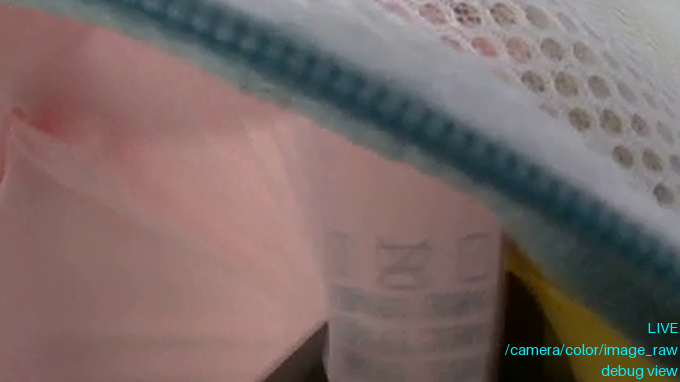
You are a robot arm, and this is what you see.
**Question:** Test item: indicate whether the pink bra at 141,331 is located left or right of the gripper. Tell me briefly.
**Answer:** Left, that's it.

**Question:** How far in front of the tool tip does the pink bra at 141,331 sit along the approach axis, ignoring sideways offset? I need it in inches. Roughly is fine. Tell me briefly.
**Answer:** Around 1 in forward.

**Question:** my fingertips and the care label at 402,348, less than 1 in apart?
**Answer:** No

